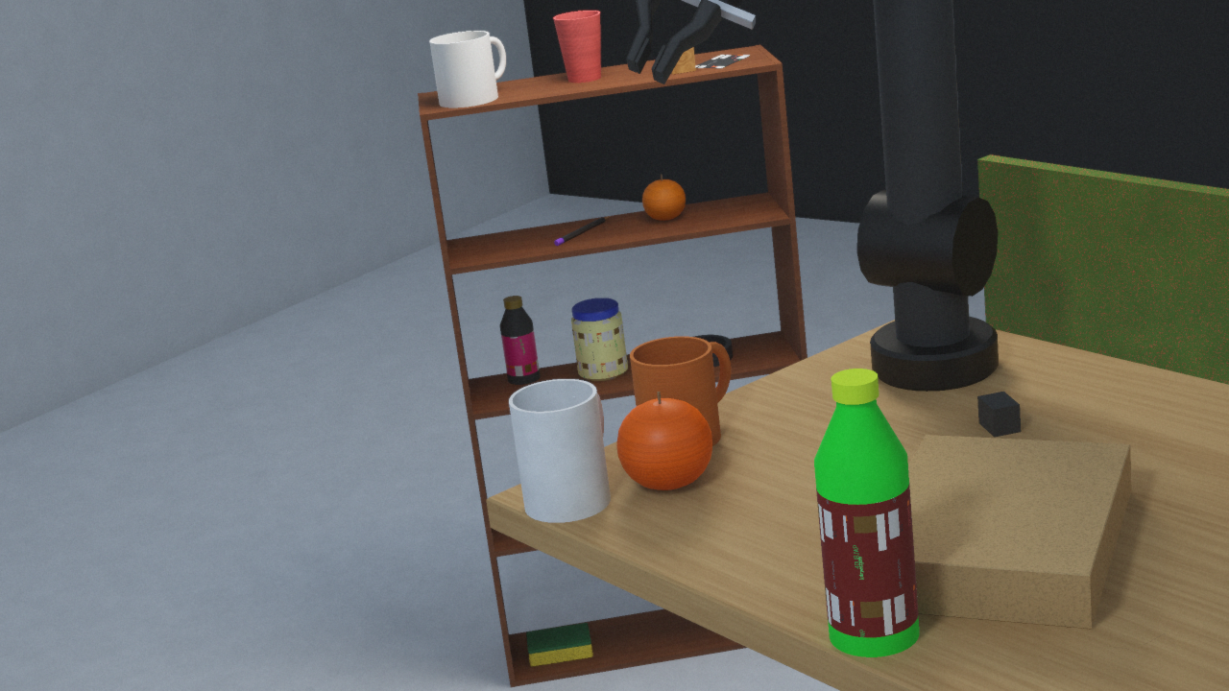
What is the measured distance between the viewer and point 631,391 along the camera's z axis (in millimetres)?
2812

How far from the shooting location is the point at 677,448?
4.704ft

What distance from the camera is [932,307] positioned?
1598 millimetres

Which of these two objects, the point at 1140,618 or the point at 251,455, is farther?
the point at 251,455

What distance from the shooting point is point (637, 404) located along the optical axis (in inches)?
60.92

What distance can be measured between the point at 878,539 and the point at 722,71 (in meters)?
1.599

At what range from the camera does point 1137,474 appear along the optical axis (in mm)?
1398

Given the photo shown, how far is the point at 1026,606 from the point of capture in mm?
1200

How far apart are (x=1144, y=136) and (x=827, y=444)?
11.967 ft

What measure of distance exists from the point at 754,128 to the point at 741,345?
8.028 ft

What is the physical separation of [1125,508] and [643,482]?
0.379 m

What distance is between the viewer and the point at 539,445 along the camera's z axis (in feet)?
4.656

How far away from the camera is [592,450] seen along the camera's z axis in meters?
1.432

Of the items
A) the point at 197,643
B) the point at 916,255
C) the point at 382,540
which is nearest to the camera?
the point at 916,255

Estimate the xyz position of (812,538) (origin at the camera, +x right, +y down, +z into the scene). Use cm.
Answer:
(15.2, 14.8, 136.0)

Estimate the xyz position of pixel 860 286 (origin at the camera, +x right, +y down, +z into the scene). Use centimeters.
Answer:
(64.4, -15.4, 465.3)

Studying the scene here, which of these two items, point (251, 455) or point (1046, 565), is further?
point (251, 455)
